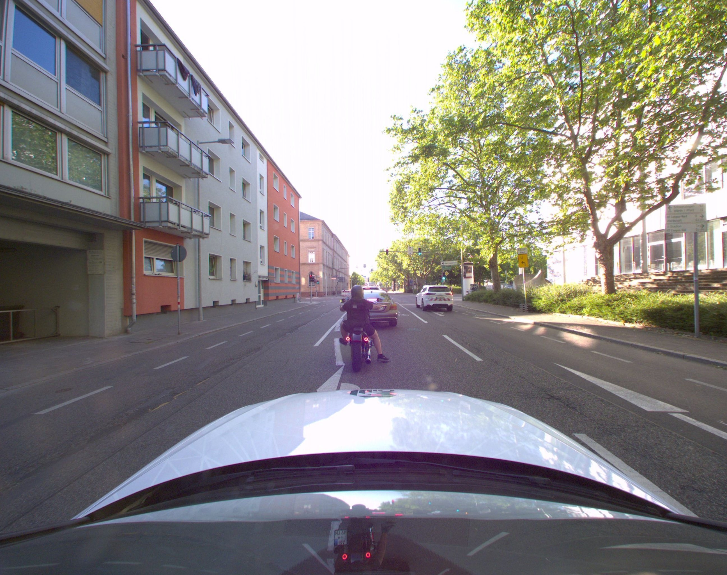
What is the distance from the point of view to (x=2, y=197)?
19.4 ft

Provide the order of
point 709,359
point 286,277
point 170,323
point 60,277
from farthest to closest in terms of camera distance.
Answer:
1. point 286,277
2. point 170,323
3. point 60,277
4. point 709,359

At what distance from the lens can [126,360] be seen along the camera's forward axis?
6480 millimetres

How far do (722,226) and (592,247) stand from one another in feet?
45.8

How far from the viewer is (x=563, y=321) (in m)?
10.8

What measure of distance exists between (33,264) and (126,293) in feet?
9.68

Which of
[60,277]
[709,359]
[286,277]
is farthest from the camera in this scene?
[286,277]

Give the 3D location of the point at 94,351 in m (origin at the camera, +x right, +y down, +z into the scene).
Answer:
(-7.17, 1.70, 7.10)

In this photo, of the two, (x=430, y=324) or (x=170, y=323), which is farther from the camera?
(x=170, y=323)

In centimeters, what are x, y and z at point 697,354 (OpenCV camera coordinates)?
(693, 142, 573)

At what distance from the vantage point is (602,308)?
10267 millimetres

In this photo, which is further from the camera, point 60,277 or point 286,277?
point 286,277

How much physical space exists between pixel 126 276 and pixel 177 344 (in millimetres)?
3423

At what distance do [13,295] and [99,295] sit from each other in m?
3.09

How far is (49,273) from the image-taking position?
29.7 ft

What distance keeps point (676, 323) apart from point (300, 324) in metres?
12.7

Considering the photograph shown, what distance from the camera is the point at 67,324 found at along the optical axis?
905 cm

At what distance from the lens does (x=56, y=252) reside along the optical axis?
29.7 feet

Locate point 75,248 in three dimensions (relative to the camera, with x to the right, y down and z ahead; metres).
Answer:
(-9.18, -1.17, 8.53)

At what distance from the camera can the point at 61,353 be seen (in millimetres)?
6886

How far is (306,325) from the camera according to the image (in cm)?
1169

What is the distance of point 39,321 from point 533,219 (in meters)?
26.5

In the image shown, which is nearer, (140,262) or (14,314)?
(14,314)
